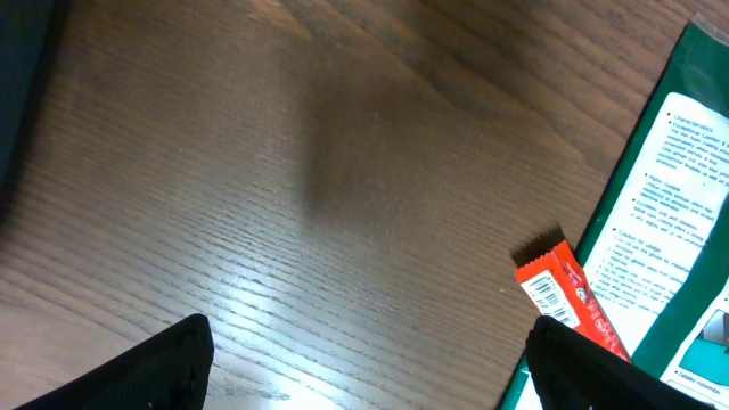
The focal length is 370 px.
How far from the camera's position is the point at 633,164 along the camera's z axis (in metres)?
0.20

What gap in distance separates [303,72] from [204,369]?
0.477 feet

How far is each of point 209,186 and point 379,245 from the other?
9.5 centimetres

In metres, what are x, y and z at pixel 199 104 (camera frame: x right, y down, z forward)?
(-0.085, -0.052, 0.187)

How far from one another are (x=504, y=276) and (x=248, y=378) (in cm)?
15.2

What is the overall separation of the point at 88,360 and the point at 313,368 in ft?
0.40

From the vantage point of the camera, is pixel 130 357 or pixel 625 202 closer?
pixel 130 357

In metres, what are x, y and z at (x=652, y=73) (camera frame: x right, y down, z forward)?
(0.156, -0.072, 0.200)

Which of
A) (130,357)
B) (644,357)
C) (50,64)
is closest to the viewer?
(130,357)

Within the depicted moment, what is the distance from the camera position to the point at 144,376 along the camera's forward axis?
0.07 meters

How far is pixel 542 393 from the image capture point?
0.285ft

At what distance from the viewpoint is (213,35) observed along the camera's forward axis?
0.18 meters

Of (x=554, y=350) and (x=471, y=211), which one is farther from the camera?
(x=471, y=211)

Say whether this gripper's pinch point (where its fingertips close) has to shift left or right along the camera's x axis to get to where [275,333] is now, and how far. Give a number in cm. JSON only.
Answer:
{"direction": "left", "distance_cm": 4.9}

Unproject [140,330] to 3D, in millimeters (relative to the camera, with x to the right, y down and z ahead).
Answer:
(-122, 67, 196)

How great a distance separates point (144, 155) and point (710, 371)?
32.7cm

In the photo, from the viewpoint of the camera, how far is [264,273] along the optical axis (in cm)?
19.8

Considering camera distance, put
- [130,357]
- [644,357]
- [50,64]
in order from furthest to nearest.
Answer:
[644,357]
[50,64]
[130,357]

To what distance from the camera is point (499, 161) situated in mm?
199

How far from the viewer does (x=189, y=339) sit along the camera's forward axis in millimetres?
88

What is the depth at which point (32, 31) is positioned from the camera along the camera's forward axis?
0.555 feet

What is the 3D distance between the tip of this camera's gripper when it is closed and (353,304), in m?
0.11

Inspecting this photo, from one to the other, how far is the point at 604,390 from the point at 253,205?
16.7 centimetres

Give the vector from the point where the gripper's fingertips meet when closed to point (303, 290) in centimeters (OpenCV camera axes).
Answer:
(-3.4, 1.2, 10.5)

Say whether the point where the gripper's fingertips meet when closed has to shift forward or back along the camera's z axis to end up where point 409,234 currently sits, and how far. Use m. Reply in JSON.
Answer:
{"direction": "forward", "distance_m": 0.105}

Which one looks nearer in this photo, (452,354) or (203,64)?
(203,64)

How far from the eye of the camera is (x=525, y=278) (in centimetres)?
19.4
